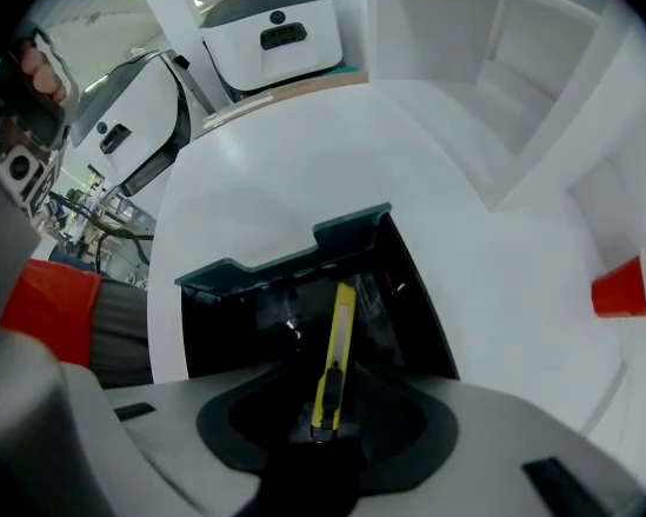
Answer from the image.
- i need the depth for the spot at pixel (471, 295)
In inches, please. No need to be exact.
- 4 in.
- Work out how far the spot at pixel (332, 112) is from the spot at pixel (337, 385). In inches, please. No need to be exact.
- 11 in.
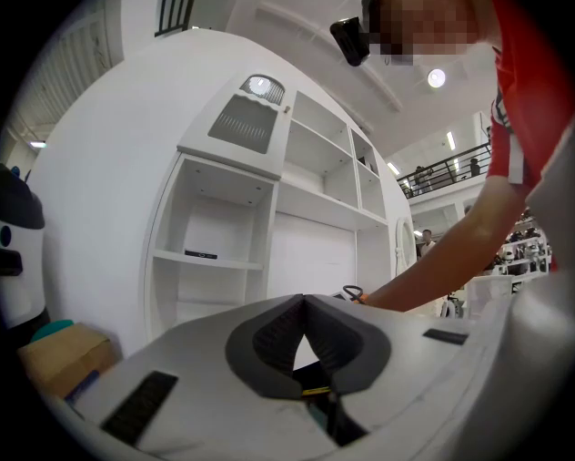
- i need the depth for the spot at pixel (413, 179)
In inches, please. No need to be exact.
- 123 in.
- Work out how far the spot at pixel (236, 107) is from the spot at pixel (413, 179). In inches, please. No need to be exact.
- 198 in.
